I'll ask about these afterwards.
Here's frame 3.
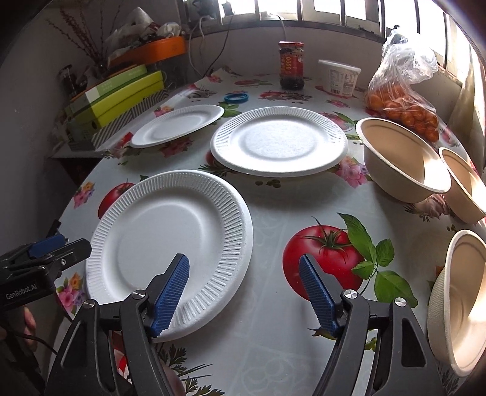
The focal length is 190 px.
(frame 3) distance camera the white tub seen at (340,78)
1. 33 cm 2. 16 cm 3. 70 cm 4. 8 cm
1. 33 cm
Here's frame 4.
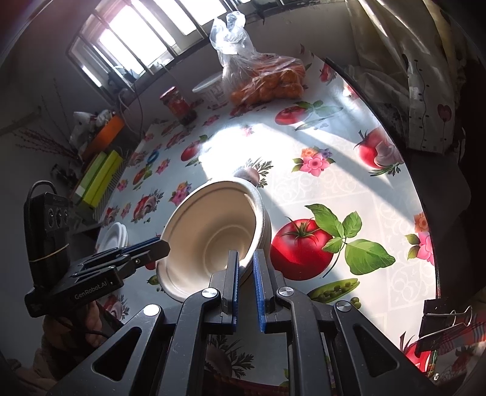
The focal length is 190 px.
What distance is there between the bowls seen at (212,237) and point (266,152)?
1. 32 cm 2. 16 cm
2. 16 cm
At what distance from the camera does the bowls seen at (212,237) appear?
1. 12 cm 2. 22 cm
2. 22 cm
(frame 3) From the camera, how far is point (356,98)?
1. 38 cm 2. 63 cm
1. 38 cm
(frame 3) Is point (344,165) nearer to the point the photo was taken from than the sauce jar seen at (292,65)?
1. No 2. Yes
2. Yes
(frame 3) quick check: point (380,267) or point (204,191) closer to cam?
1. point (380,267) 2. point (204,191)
1. point (380,267)
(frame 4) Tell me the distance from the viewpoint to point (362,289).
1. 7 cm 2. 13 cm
2. 13 cm
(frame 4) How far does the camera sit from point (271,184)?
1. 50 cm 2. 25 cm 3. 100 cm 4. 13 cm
2. 25 cm
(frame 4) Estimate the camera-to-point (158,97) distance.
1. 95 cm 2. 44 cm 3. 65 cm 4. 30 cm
3. 65 cm
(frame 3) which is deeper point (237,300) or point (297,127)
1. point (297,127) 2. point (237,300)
1. point (297,127)
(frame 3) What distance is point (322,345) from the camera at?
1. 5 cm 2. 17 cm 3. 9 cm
3. 9 cm
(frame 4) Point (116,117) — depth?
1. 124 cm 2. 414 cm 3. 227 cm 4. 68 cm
4. 68 cm
